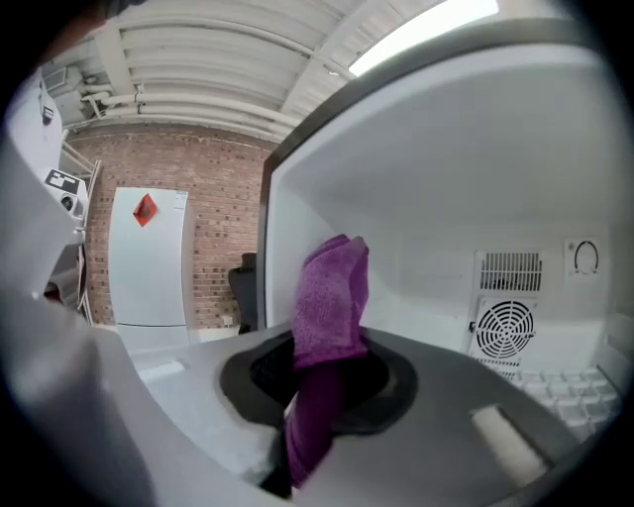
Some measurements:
How much distance separates the camera from the purple cloth (inches)? Leave out the unit. -> 3.6
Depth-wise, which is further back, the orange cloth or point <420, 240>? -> no orange cloth in this image
How far is point <234, 306> from where the picture was taken (inches)? Leave out the unit. -> 51.4
